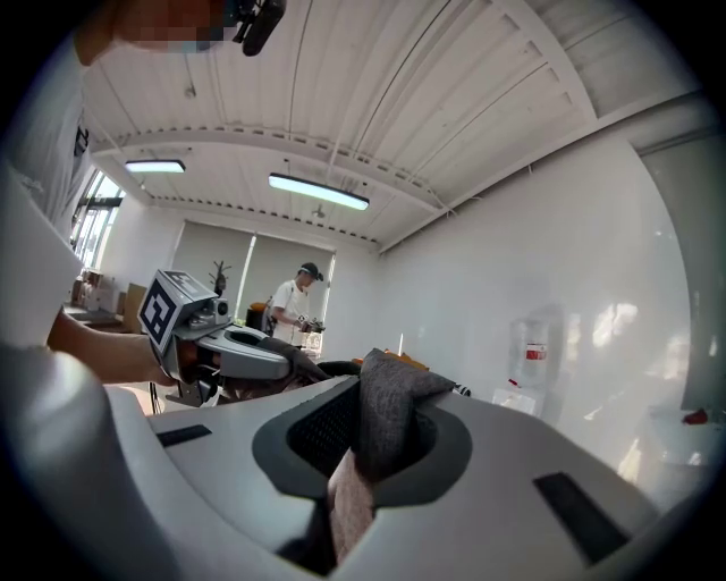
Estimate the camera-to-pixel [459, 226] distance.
I'd say 1.87 meters.
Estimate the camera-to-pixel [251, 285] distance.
I'd say 2.84 meters.
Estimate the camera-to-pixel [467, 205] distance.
I'd say 1.78 meters.
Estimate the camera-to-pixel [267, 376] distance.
I'd say 0.15 meters.
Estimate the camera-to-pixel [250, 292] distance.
I'd say 2.82 meters.
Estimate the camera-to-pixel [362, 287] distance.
I'd say 3.47 meters.
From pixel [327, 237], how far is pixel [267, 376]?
That's roughly 3.34 meters.
